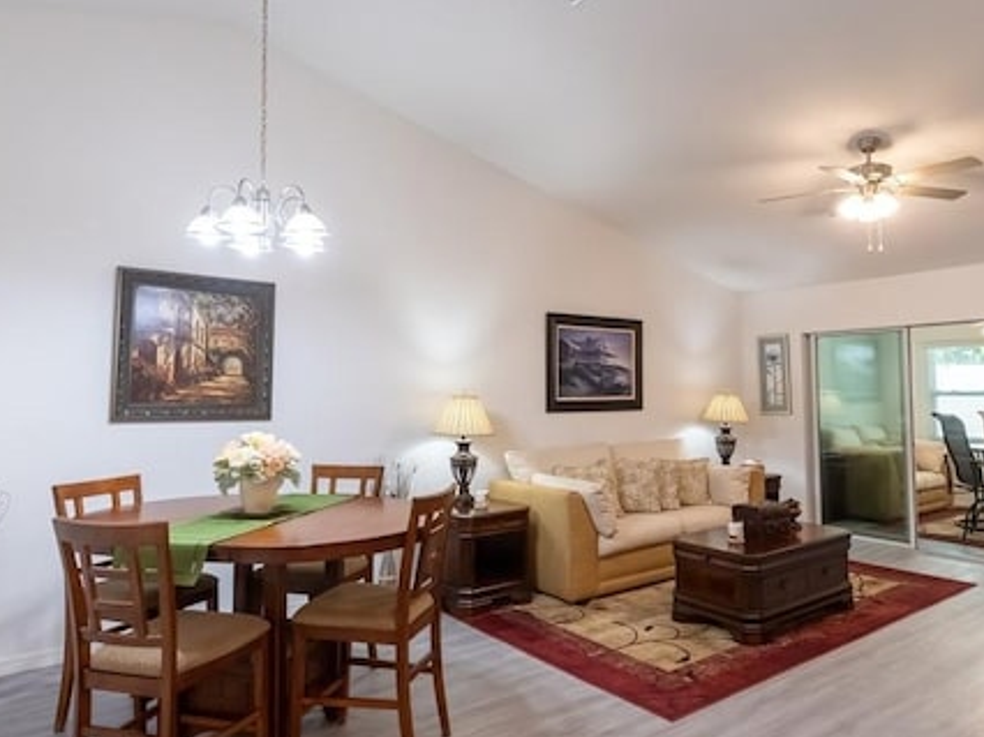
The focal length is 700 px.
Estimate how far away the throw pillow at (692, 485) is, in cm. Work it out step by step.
Opposite edges: (692, 458), (692, 506)
Actual size: about 37.2 cm
Size in the image = 506 - 458 = 48 px
Depth = focal length * actual size / size in the image = 700 * 37.2 / 48 = 542.5 cm
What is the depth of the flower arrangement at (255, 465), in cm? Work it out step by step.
Opposite edges: (212, 463), (300, 455)
Actual size: about 37.3 cm
Size in the image = sqrt((300 - 212)^2 + (463 - 455)^2) = 88 px
Depth = focal length * actual size / size in the image = 700 * 37.3 / 88 = 296.7 cm
